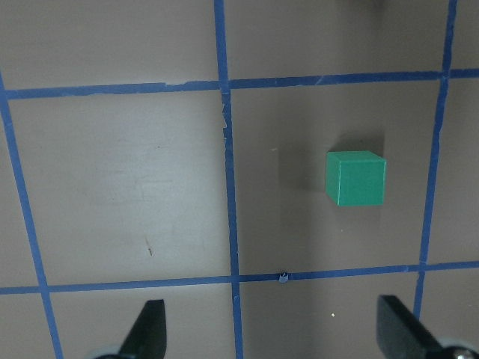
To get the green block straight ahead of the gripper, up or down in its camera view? up
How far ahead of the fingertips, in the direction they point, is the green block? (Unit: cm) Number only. 21.1
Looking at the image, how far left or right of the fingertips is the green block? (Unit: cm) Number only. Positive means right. +10.8
